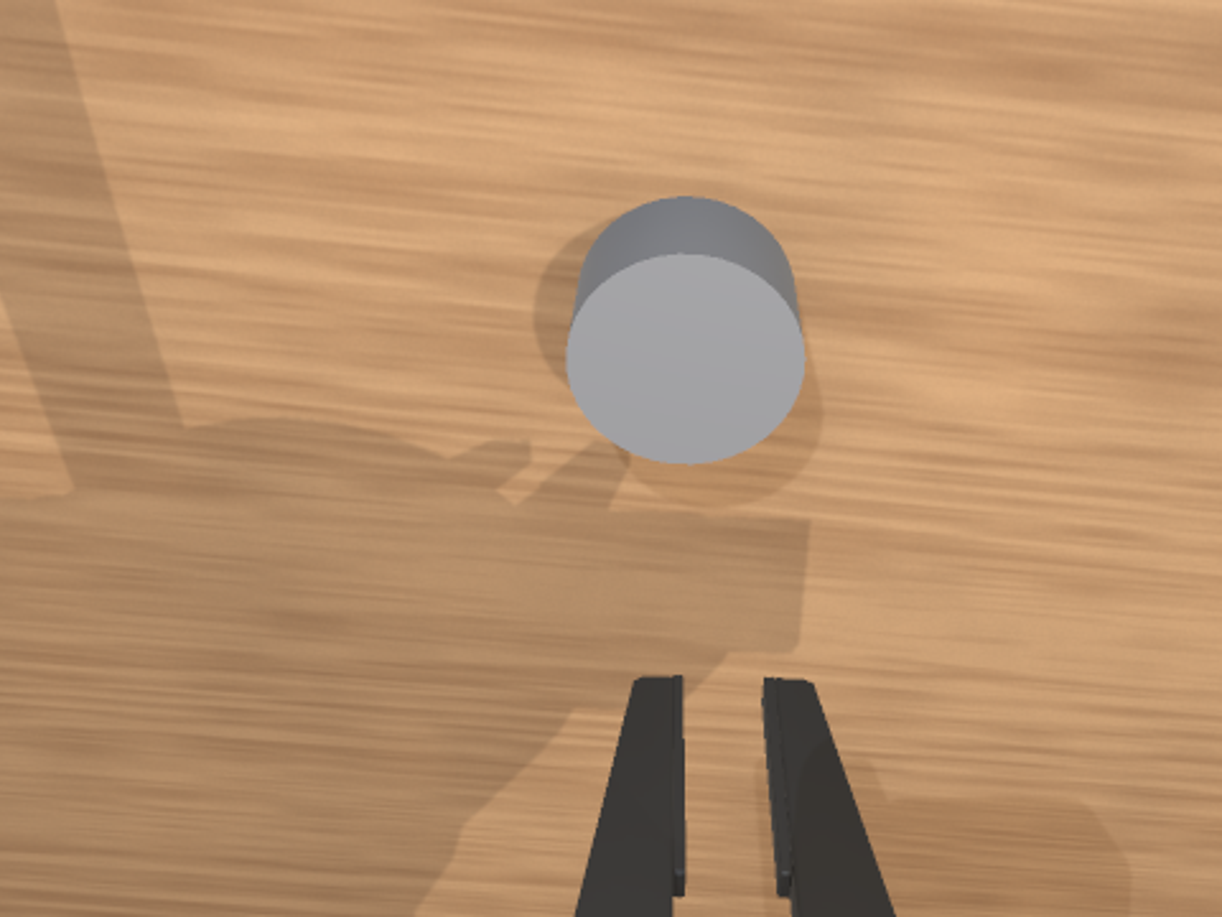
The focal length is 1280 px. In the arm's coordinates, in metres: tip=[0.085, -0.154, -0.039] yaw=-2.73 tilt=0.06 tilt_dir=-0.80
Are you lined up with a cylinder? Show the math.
Cylinder: at (686, 332)
Spot straight below the gripper: (715, 430)
Error right in the picture ≈ -0.005 m
Error up in the picture ≈ 0.018 m
Picture right, in the arm's axes = (cos(yaw), sin(yaw)) = (cos(-2.73), sin(-2.73)) = (-0.916, -0.400)
Picture up, in the arm's axes = (-sin(yaw), cos(yaw)) = (0.400, -0.916)
Move = error right × picture right + error up × picture up = -0.005 × (-0.916, -0.400) + 0.018 × (0.400, -0.916) = (0.012, -0.014) m
Target = tip + move = (0.085, -0.154) + (0.012, -0.014) = (0.097, -0.168) m
Length of the move = √(0.012² + (-0.014)²) = 0.018 m
Lined up (within 0.02 m)? 0.018 < 0.02, so yes
